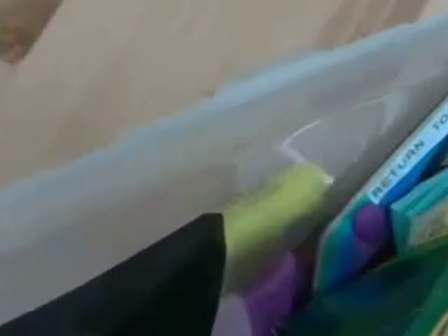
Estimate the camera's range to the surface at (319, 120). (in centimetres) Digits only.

14.8

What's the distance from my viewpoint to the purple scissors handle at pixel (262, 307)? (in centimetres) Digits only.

12.2

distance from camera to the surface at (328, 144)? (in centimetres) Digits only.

14.7

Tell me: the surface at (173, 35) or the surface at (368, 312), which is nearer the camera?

surface at (368, 312)

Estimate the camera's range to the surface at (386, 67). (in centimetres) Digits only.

15.0

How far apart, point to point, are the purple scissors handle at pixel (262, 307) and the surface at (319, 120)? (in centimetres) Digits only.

5.7

